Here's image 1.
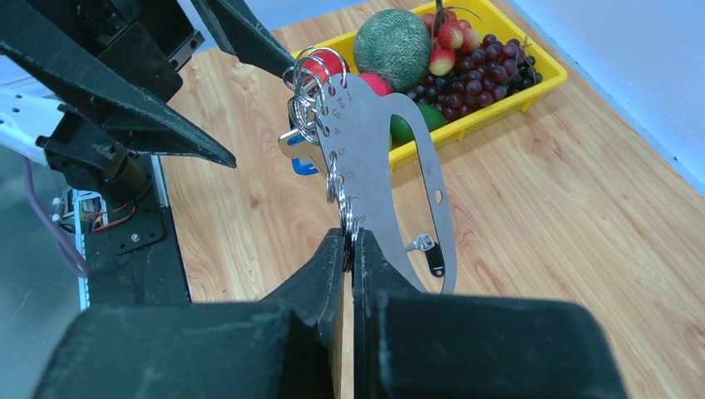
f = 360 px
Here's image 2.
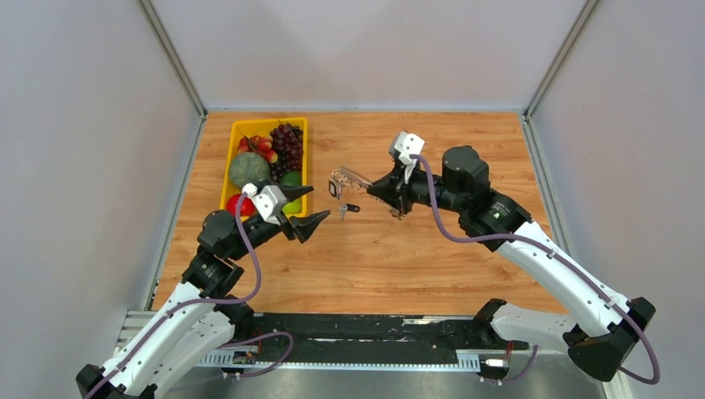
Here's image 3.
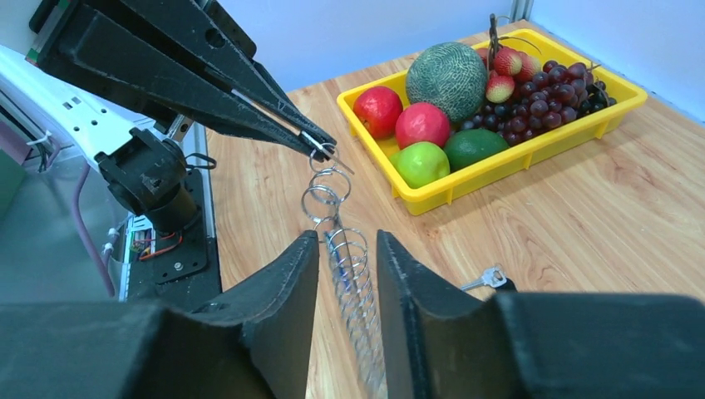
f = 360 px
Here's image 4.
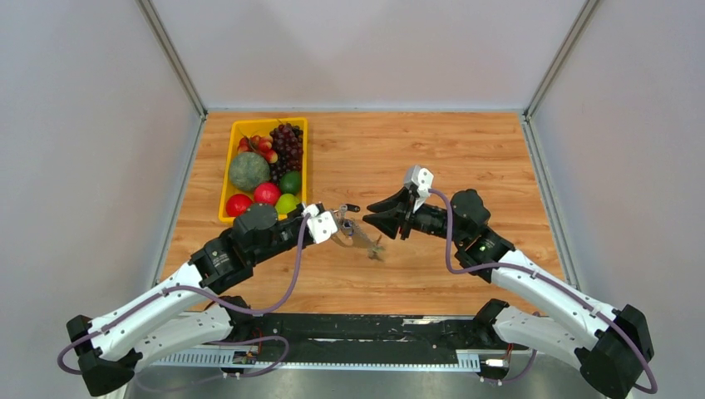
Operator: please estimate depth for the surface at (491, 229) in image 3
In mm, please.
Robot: 447
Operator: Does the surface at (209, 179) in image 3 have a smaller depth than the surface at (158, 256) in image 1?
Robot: No.
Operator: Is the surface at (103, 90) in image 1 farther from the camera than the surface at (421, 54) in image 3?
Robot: No.
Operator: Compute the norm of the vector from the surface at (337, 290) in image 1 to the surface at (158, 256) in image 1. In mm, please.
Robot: 469
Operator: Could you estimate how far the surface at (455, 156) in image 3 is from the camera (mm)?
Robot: 470
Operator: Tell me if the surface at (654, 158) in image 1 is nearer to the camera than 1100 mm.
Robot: Yes.
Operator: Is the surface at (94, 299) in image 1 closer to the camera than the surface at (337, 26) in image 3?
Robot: Yes.
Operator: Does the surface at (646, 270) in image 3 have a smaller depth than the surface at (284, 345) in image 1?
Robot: No.
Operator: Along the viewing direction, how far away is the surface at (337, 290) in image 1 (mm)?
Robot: 87
